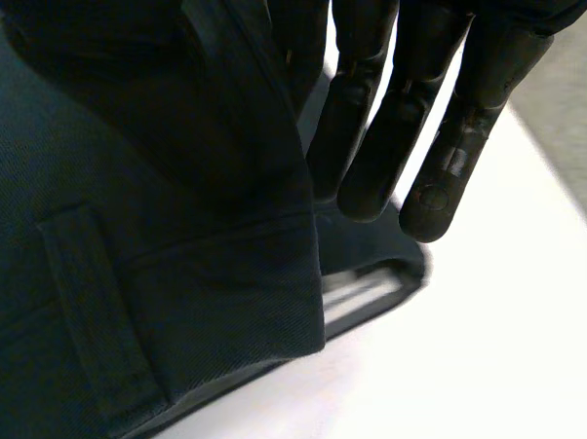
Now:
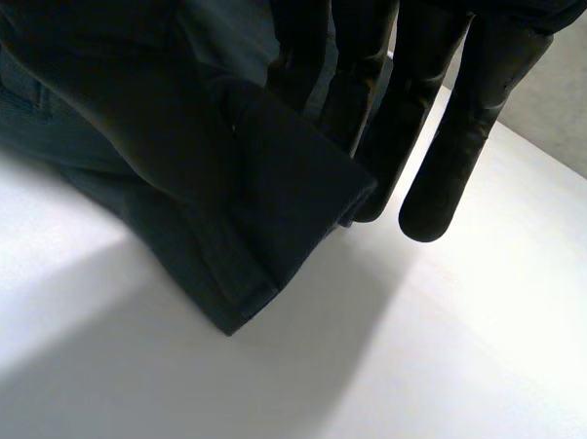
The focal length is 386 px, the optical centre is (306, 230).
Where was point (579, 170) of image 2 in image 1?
out of view
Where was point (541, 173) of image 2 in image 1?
out of view
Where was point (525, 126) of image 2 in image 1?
out of view
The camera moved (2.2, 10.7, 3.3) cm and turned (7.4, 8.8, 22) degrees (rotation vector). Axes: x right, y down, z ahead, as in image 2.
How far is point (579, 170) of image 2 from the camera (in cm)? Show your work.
Match in image 1: out of view, so can't triangulate
Estimated depth ~ 58.7 cm
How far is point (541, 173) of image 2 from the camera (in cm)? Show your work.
Match in image 1: out of view, so can't triangulate
Estimated depth ~ 54.6 cm
